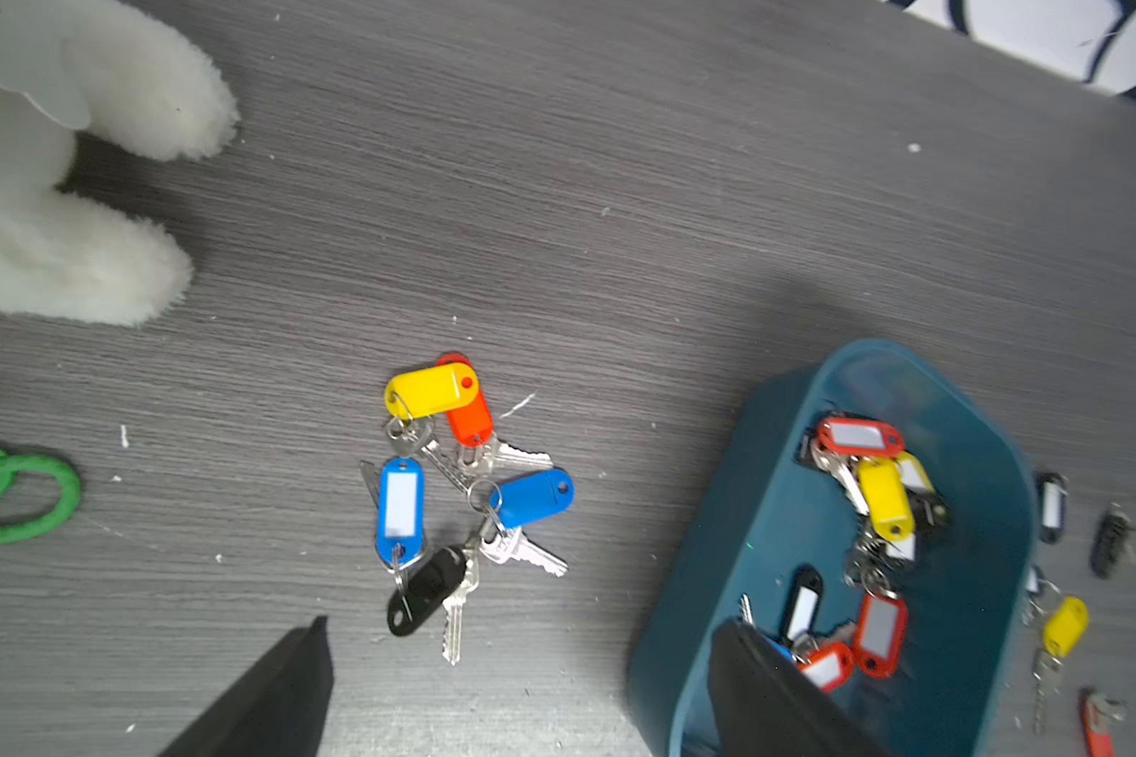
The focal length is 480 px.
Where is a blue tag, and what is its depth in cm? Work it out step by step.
Position in the image: (534, 497)
Edge pixels: (497, 510), (573, 484)
Apparent size = √((573 − 497)² + (510 − 484)²) = 80 px
True size ≈ 4.5 cm
Depth = focal length × true size / apparent size = 480 × 4.5 / 80 = 27.0 cm
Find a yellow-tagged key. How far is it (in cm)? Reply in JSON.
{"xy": [434, 390], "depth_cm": 24.8}
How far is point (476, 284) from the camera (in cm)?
26.9
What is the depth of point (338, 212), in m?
0.255
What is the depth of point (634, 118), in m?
0.306
